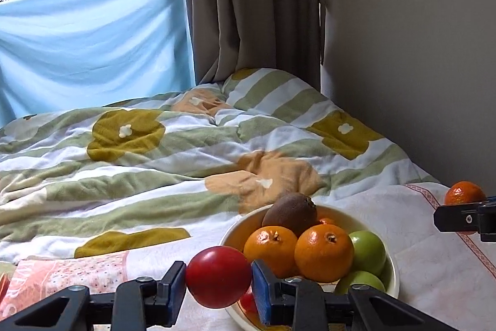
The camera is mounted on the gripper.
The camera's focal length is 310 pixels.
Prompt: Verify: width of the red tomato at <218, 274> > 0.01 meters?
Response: yes

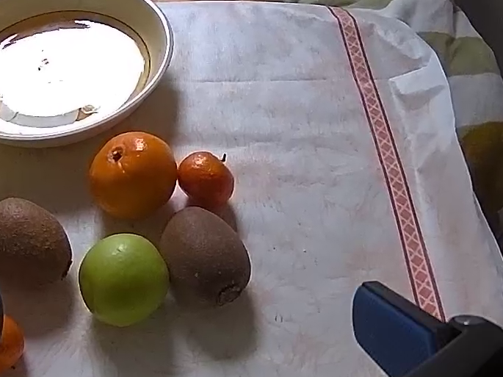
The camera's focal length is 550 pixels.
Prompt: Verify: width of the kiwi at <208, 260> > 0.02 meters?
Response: yes

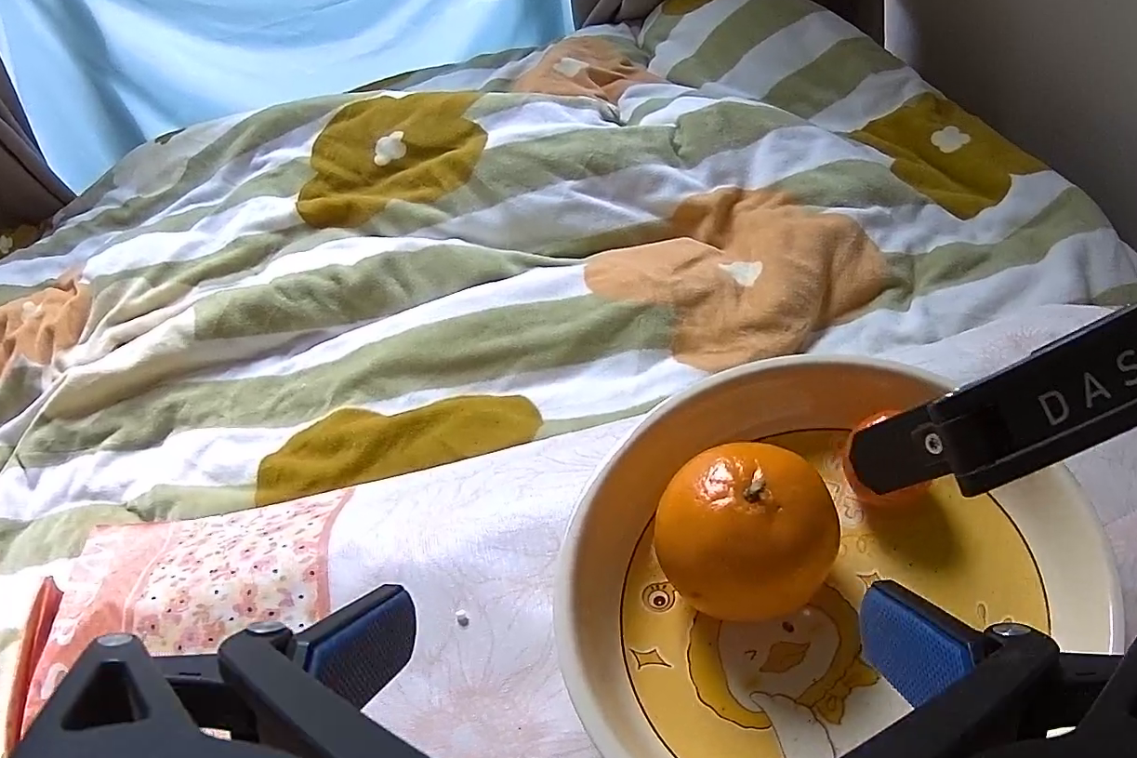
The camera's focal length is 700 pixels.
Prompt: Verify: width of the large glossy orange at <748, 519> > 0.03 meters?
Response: yes

